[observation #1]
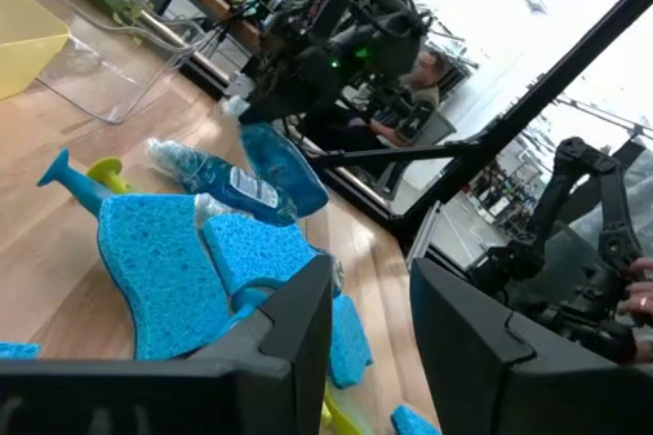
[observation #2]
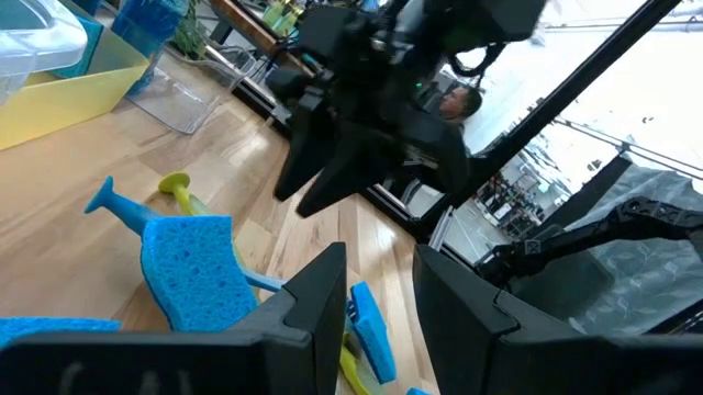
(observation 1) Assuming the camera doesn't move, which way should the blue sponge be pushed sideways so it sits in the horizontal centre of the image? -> right
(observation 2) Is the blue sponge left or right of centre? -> left
